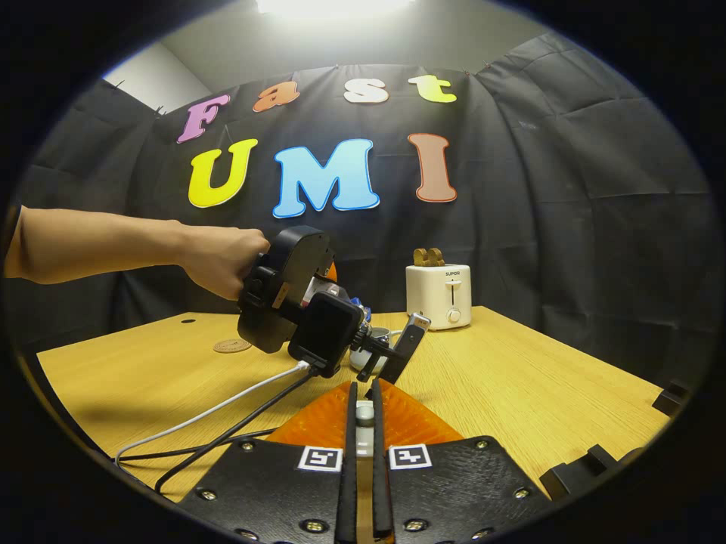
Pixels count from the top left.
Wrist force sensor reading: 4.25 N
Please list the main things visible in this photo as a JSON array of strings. ["toaster", "bread slices", "table", "human arm", "hand-held black device", "cables", "gripper", "square black-and-white markers", "colourful letters", "black curtain", "ceiling light"]
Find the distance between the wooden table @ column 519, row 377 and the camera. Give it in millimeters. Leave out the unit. 258
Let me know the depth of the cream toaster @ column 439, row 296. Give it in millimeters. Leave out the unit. 524
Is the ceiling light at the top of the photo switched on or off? The ceiling light is switched on.
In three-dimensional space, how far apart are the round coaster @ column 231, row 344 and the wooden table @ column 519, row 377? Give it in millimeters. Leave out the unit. 567
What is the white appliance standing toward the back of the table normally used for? It is normally used for toasting slices of bread.
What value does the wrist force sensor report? The wrist force sensor reports 4.25 N.
